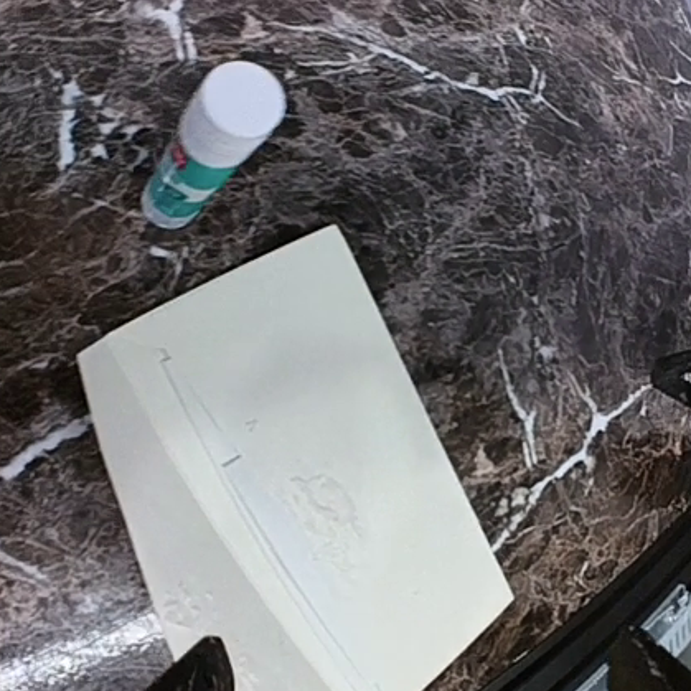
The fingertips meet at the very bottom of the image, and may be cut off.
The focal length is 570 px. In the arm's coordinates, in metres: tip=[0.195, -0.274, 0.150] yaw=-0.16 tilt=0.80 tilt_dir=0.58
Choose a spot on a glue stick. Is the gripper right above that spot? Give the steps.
Glue stick: at (235, 111)
Where the gripper would land: (204, 534)
Gap right in the image ~ -0.020 m (measured in the arm's xy plane; from this camera angle, the point appears right of the landing spot)
Gap up in the image ~ 0.122 m
Image right, in the arm's axes = (cos(yaw), sin(yaw)) = (cos(-0.16), sin(-0.16)) = (0.987, -0.159)
Image up, in the arm's axes = (-sin(yaw), cos(yaw)) = (0.159, 0.987)
Move = gap right * image right + gap up * image up = -0.020 * (0.987, -0.159) + 0.122 * (0.159, 0.987) = (0.000, 0.124) m
Goal = tip + move = (0.195, -0.274) + (0.000, 0.124) = (0.195, -0.150) m
Length of the move = sqrt(0.000**2 + 0.124**2) = 0.124 m
Lined up (within 0.02 m)? 0.124 >= 0.02, so no
